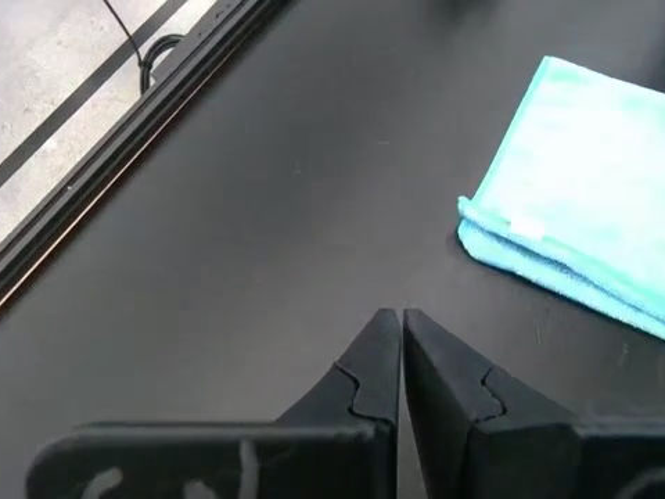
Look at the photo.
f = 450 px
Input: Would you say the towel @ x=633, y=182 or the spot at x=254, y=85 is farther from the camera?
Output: The spot at x=254, y=85
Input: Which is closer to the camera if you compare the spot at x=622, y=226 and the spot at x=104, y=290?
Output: The spot at x=622, y=226
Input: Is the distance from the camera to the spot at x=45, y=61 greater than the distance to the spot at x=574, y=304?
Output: Yes
